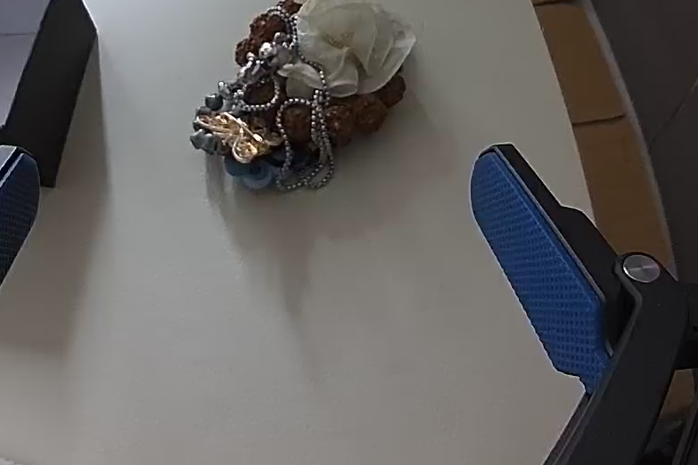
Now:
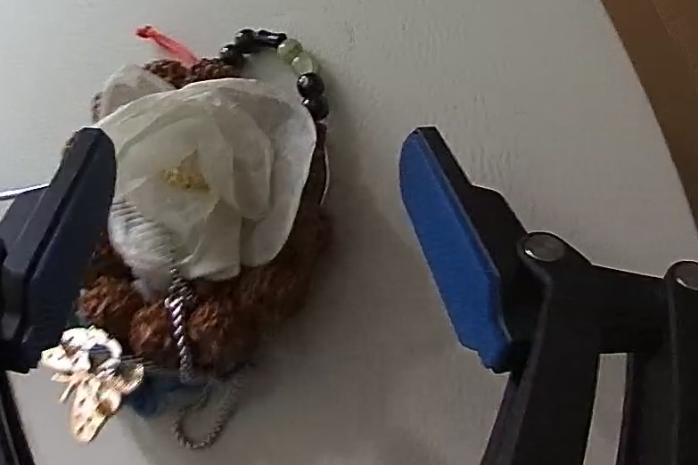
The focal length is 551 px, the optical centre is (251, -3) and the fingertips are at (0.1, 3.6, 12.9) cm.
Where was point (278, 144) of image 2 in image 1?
[396, 42]
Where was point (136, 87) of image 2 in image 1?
out of view
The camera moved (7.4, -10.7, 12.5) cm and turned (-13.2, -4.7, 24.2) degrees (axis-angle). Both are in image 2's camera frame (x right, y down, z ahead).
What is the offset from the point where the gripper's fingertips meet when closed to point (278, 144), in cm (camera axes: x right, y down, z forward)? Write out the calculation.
Match in image 1: (396, 42)
Lens distortion: small
Without the rotation = (396, 42) rotated by (13.2, 4.7, -24.2) degrees = (427, -159)
Disparity in y = -159 - 144 = -303 px
Pixels from centre = -159 - (-3) = -156 px
Depth = (focal length * move down - pixels from centre * move ahead) / disparity = (551 * (-10.7) - (-156) * 12.5) / (-303) = (-5895.7 - (-1950)) / (-303) = -3945.7 / (-303) = 13.0 cm
Right of the camera = (x - centre x) * depth / focal length = (278 - 251) * 13.0 / 551 = 0.6 cm
Down from the camera = (y - centre y) * depth / focal length = (144 - (-3)) * 13.0 / 551 = 3.5 cm
From the fingertips = (right, down, depth) - fingertips = (0.6, 3.5, 13.0) - (0.1, 3.6, 12.9) = (0.5, -0.1, 0.1) cm
Would the fingertips close on that exact spot? yes
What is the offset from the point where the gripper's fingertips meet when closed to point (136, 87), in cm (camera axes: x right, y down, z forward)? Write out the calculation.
Match in image 1: out of view, so can't triangulate
Depth ≈ 14.7 cm
Right of the camera = (x - centre x) * depth / focal length = (136 - 251) * 14.7 / 551 = -3.1 cm
Down from the camera = (y - centre y) * depth / focal length = (87 - (-3)) * 14.7 / 551 = 2.4 cm
From the fingertips = (right, down, depth) - fingertips = (-3.1, 2.4, 14.7) - (0.1, 3.6, 12.9) = (-3.2, -1.2, 1.8) cm
Would the fingertips close on that exact spot? no
